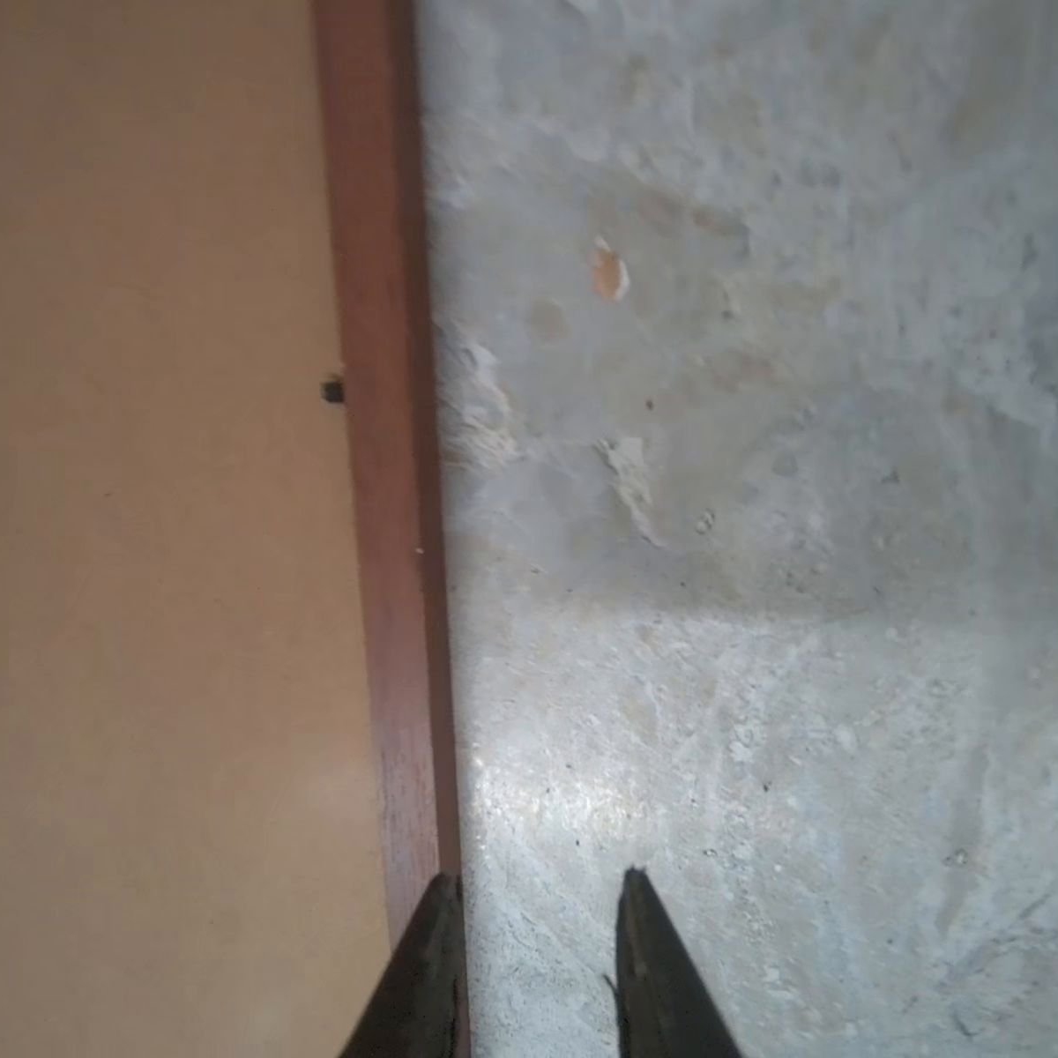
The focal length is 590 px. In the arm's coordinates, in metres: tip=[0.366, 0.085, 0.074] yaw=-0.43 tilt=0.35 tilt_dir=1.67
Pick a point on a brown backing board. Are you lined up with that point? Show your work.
Brown backing board: pixel (376, 115)
Spot straight below the gripper: (579, 742)
Error right in the image ≈ -0.039 m
Error up in the image ≈ 0.129 m
Image right, in the arm's axes = (cos(yaw), sin(yaw)) = (cos(-0.43), sin(-0.43)) = (0.909, -0.417)
Image up, in the arm's axes = (-sin(yaw), cos(yaw)) = (0.417, 0.909)
Move = error right * image right + error up * image up = -0.039 * (0.909, -0.417) + 0.129 * (0.417, 0.909) = (0.018, 0.134) m
Goal = tip + move = (0.366, 0.085) + (0.018, 0.134) = (0.384, 0.219) m
Distance to move = sqrt(0.018^2 + 0.134^2) = 0.135 m
Lined up (within 0.02 m)? 0.135 >= 0.02, so no
